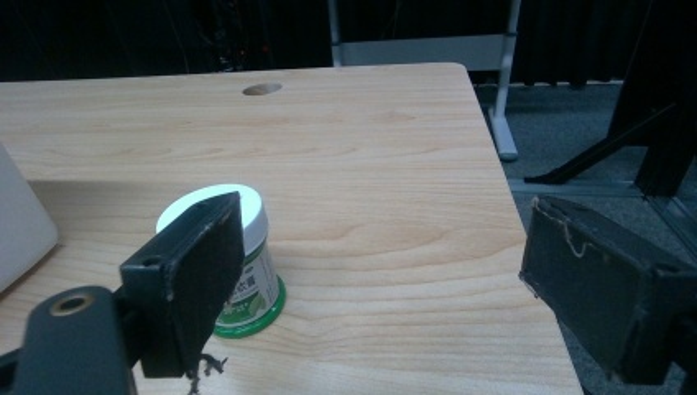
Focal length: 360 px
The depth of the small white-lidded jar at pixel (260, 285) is 0.151 m.
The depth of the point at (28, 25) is 1.454 m.
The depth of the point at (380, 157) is 0.274 m.
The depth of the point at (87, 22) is 1.519 m.
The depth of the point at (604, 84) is 2.114 m.
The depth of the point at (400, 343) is 0.146 m.
